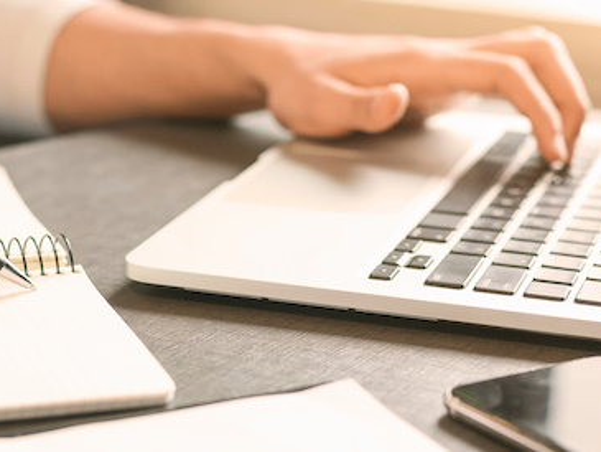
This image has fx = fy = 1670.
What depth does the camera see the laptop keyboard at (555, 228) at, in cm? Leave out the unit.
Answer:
63.3
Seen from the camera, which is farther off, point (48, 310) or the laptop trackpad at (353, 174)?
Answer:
laptop trackpad at (353, 174)
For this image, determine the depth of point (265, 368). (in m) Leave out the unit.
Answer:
0.534
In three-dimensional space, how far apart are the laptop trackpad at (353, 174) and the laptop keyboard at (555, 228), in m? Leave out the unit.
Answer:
0.110
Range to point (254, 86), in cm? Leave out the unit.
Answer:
81.7
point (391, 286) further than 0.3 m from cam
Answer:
yes
